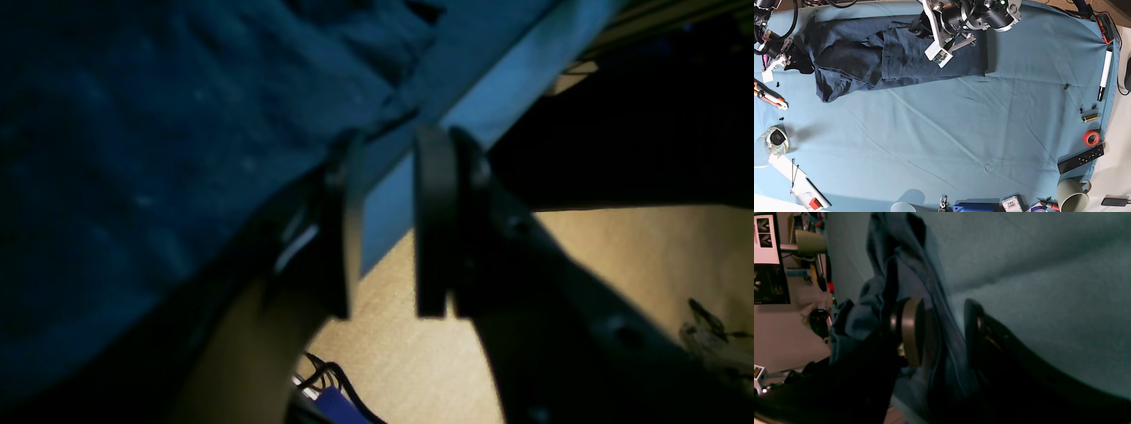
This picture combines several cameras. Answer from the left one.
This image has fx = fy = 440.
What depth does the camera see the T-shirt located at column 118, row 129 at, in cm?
Around 13.6 cm.
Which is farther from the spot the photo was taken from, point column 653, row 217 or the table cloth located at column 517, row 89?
Point column 653, row 217.
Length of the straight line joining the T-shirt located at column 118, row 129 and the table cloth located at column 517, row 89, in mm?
Around 198 mm.
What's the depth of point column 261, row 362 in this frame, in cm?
Around 7.8 cm.
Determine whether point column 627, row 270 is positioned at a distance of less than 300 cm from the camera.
Yes.
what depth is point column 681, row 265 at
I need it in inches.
Around 62.0 in.
